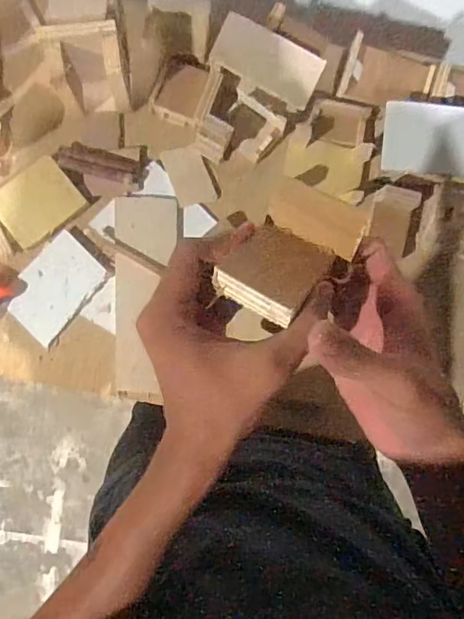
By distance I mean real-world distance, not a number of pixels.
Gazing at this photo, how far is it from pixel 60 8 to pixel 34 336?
15.56 inches

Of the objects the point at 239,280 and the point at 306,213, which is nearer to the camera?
the point at 239,280

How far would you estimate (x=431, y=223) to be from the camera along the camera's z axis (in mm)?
660

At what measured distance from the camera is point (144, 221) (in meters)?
0.65

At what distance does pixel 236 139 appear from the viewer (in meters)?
0.65

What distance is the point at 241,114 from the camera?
2.101ft

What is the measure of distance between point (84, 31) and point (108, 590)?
0.55m

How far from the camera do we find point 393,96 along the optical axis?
655 millimetres

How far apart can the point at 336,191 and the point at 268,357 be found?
1.461 ft

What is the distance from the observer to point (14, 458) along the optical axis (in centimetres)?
142.4

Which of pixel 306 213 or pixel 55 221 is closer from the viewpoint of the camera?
pixel 306 213

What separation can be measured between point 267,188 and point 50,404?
3.429 ft

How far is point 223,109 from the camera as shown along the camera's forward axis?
2.100 ft

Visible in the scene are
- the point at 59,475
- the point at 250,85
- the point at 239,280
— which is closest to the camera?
the point at 239,280

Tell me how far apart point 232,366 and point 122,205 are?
432 mm

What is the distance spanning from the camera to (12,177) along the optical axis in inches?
25.15

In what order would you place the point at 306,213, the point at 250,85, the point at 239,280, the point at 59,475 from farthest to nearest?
the point at 59,475 → the point at 250,85 → the point at 306,213 → the point at 239,280

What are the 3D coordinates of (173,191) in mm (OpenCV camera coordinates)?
(-78, -155, 655)

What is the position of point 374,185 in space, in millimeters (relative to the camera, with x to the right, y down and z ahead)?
(191, -166, 668)

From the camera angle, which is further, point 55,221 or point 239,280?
point 55,221

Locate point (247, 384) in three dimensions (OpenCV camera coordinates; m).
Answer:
(0.009, 0.043, 0.280)

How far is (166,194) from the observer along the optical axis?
65.5cm

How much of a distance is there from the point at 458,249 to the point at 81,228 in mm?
497
